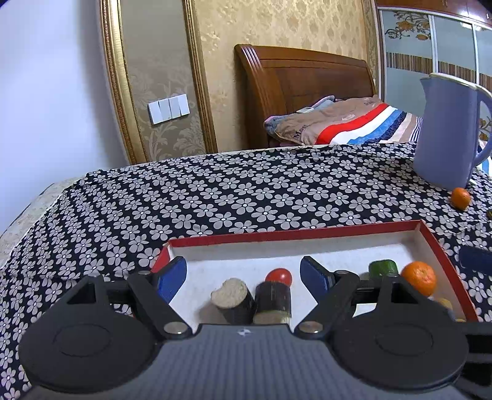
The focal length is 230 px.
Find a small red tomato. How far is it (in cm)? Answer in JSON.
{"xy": [278, 276], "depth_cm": 21.3}
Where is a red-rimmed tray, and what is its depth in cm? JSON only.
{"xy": [295, 235], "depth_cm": 24.8}
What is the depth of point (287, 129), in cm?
100.4
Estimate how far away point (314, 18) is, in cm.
126.8
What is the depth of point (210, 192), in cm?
42.0
